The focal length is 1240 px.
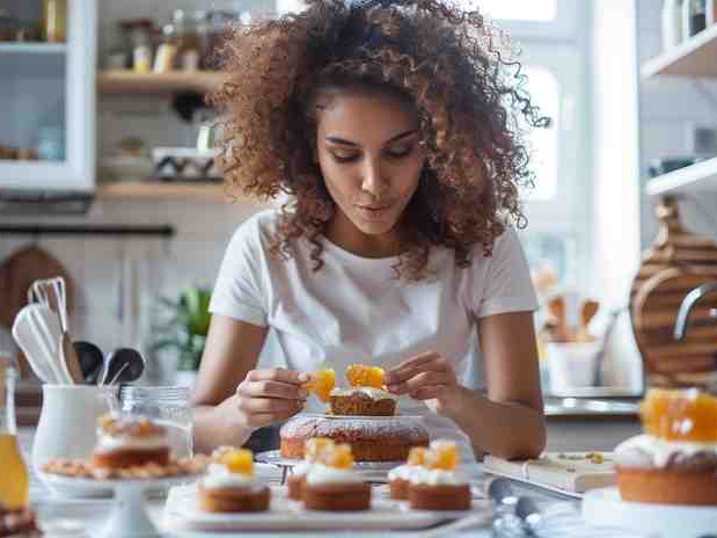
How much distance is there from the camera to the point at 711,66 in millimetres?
3640

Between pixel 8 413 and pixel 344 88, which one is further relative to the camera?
pixel 344 88

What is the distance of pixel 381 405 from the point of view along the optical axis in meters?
1.64

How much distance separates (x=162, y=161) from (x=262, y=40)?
1720 mm

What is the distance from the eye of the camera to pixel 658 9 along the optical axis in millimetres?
3854

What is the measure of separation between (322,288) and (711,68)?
2.02m

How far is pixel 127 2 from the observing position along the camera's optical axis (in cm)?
404

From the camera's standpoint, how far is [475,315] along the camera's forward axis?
6.88ft

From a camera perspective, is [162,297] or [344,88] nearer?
[344,88]

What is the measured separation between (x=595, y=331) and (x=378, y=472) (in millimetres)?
2634

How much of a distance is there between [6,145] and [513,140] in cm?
208

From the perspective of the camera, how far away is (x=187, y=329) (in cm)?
378

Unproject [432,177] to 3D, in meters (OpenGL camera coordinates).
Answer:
(0.13, 0.15, -2.11)

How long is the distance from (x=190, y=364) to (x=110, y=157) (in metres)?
0.72

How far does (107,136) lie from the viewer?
400 cm

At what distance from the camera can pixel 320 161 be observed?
6.80ft

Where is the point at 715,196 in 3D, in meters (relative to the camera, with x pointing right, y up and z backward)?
(1.09, 0.22, -3.80)

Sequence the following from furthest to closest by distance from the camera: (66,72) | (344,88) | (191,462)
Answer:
1. (66,72)
2. (344,88)
3. (191,462)

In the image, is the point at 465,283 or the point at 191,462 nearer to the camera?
the point at 191,462

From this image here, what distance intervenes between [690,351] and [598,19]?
49.8 inches

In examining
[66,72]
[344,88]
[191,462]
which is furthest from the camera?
[66,72]

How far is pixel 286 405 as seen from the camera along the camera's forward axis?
1.65 meters

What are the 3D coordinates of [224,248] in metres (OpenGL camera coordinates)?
(-0.44, 0.07, -4.03)
